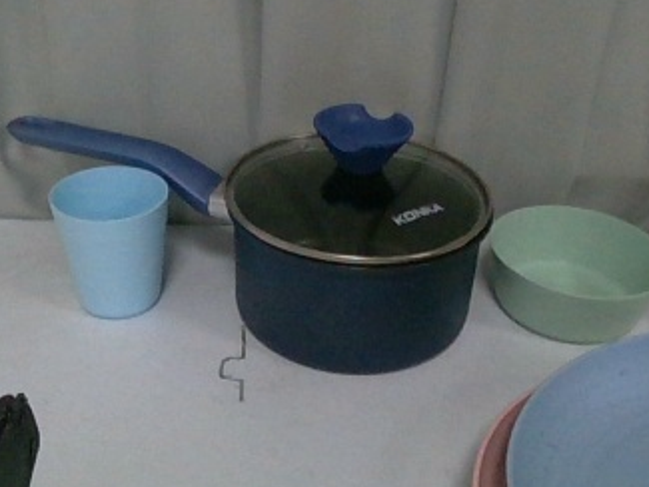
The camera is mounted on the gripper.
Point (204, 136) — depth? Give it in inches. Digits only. 22.9
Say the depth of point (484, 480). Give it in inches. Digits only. 15.8
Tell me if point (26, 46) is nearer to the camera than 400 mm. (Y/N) N
